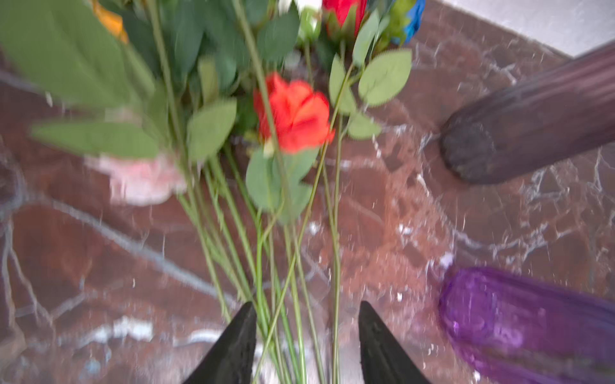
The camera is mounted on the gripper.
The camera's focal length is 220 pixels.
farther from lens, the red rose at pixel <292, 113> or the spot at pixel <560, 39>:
the spot at pixel <560, 39>
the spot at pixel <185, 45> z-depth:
14.4 cm
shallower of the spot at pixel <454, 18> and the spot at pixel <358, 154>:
the spot at pixel <358, 154>
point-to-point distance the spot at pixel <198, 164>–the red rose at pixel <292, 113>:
8.6 cm
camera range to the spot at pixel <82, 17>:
10.5 cm
